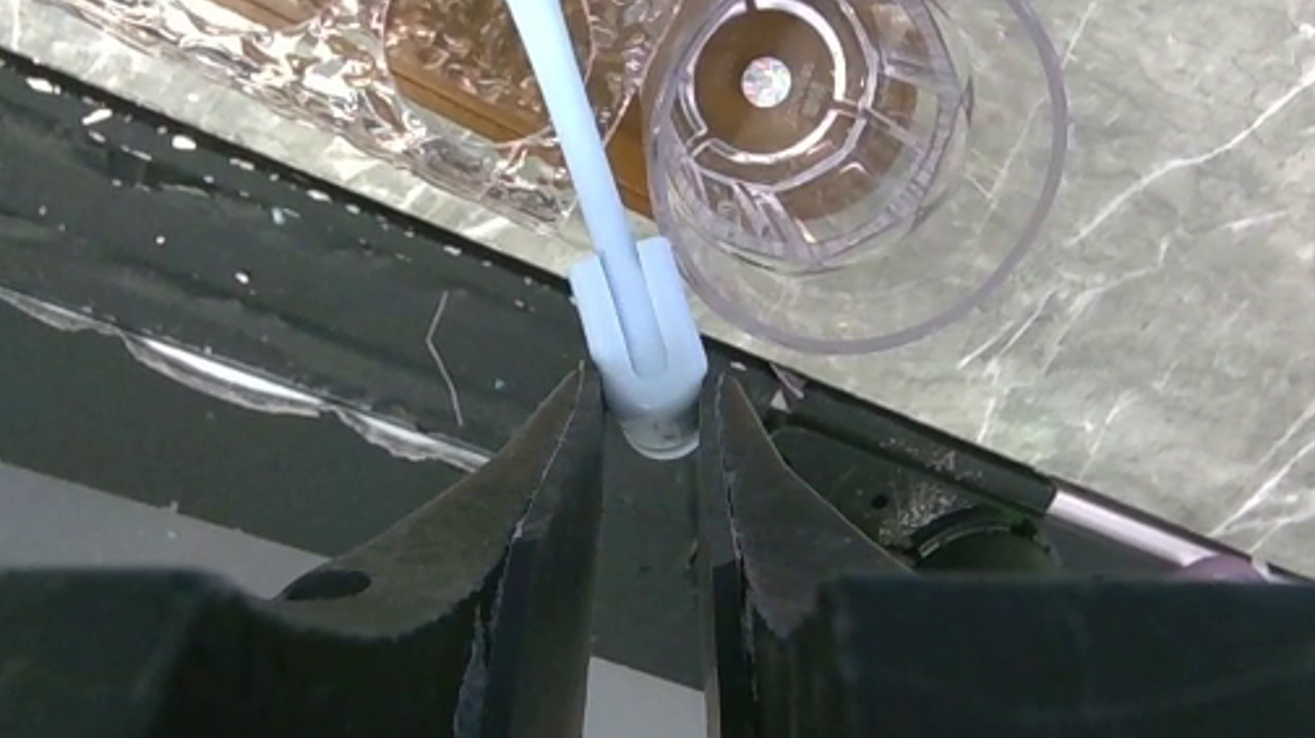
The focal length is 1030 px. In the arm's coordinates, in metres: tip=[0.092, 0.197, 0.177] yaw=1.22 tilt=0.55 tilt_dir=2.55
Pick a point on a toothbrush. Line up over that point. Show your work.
Toothbrush: at (630, 293)
Where the gripper would land: (595, 140)
Gap right in the image ≈ -0.003 m
Gap up in the image ≈ 0.016 m (measured parallel to the ground, though from here the point appears below the landing spot)
Image right, in the arm's axes = (cos(yaw), sin(yaw)) = (cos(1.22), sin(1.22)) = (0.344, 0.939)
Image up, in the arm's axes = (-sin(yaw), cos(yaw)) = (-0.939, 0.344)
Move = gap right × image right + gap up × image up = -0.003 × (0.344, 0.939) + 0.016 × (-0.939, 0.344) = (-0.016, 0.003) m
Goal = tip + move = (0.092, 0.197) + (-0.016, 0.003) = (0.076, 0.200) m
Length of the move = √((-0.016)² + 0.003²) = 0.016 m
Lined up already (within 0.02 m)? 0.016 < 0.02, so yes
